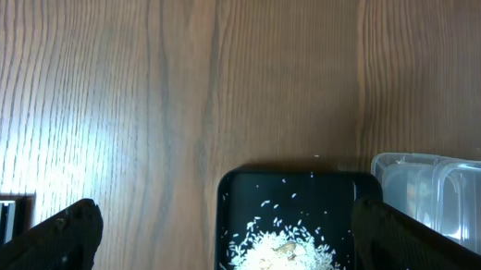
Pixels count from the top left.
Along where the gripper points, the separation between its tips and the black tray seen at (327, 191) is 8.5 inches.
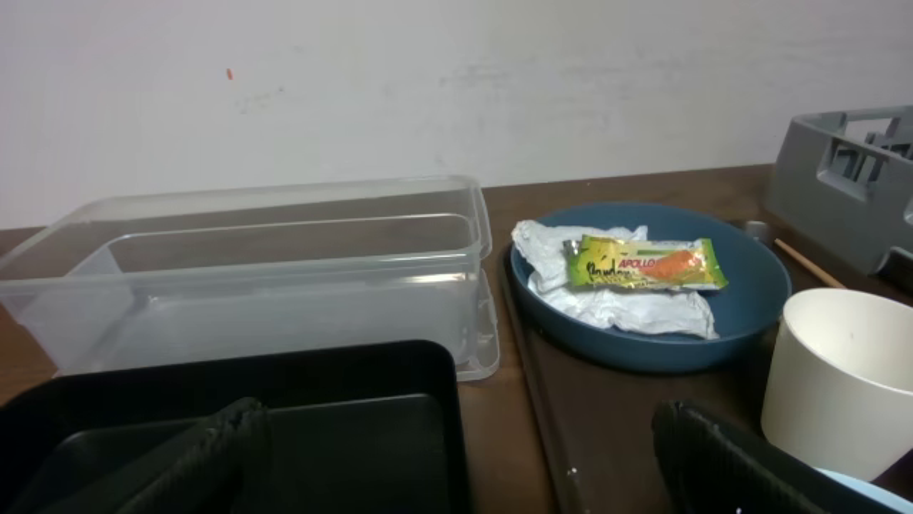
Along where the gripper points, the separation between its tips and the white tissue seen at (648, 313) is 9.3 inches.
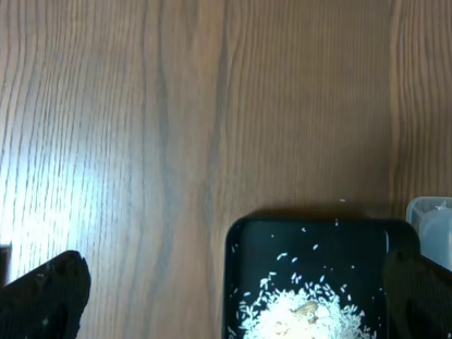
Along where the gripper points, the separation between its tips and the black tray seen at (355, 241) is 8.6 inches.
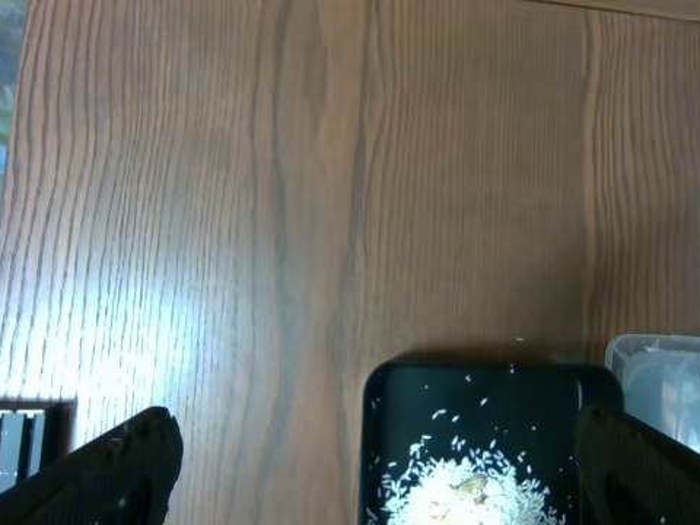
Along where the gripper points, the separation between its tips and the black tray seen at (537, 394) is 8.6 inches.
